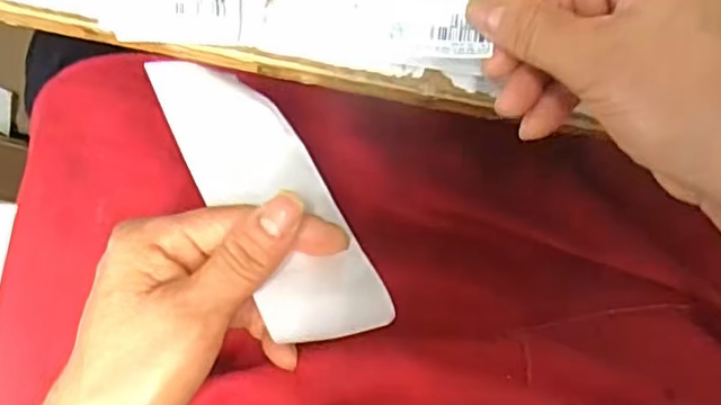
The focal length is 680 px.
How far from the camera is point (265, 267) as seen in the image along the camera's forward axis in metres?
0.255

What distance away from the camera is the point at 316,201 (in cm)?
30.0

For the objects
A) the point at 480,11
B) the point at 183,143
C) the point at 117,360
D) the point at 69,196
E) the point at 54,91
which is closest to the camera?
the point at 117,360

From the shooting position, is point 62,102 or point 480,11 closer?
point 480,11

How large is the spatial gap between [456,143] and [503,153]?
3.1 cm

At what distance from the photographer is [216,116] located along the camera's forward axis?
30.5 centimetres

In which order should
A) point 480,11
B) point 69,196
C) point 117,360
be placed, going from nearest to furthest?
point 117,360 → point 480,11 → point 69,196

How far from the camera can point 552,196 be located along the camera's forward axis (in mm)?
409

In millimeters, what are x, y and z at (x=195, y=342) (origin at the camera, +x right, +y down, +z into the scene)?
(-58, 50, 240)

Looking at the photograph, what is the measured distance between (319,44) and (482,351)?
0.519ft

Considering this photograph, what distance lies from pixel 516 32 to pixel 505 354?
14.5cm

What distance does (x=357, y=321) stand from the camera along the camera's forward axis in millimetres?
286

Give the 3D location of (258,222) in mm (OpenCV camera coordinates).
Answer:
(-39, 8, 258)

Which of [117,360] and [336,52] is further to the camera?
[336,52]

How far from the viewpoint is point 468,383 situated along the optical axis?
11.36 inches

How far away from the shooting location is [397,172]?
1.445ft

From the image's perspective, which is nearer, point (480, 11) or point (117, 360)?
point (117, 360)

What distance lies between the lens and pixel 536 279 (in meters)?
0.377

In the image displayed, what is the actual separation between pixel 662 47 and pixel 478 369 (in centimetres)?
15.2

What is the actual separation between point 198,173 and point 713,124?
0.199 metres

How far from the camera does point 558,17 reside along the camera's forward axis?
0.799 ft

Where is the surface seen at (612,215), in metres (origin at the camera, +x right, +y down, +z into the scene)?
(0.144, 0.007, 0.387)

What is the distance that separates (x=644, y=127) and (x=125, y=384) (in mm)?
201
